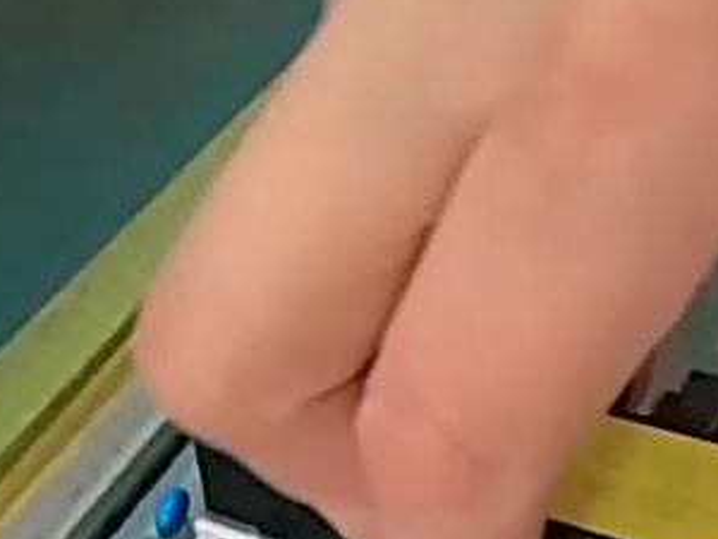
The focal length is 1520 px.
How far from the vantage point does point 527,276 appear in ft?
0.396

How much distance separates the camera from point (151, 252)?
0.796ft

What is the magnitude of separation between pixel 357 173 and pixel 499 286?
0.053 feet

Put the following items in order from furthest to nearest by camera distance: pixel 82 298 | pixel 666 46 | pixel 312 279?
pixel 82 298
pixel 312 279
pixel 666 46

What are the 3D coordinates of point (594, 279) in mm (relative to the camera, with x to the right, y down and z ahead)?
(19, 1, 119)

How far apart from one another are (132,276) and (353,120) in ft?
0.394

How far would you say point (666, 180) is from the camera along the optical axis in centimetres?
11.4

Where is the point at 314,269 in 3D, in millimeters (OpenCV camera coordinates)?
(-4, 0, 132)

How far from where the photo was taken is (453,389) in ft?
0.418

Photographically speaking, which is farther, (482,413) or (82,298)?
(82,298)

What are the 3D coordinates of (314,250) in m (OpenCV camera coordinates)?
(-0.004, -0.002, 0.131)

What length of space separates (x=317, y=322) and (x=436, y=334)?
12 millimetres

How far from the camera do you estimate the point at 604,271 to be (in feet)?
0.388

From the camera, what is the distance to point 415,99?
0.125 metres

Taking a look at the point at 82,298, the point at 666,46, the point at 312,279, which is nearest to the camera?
the point at 666,46

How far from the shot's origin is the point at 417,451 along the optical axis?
0.433 feet

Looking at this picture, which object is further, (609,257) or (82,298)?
(82,298)

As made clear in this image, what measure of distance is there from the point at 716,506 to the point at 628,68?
6.4cm

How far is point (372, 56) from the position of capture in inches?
5.00

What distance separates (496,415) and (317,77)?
0.033 meters

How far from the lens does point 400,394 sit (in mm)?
132
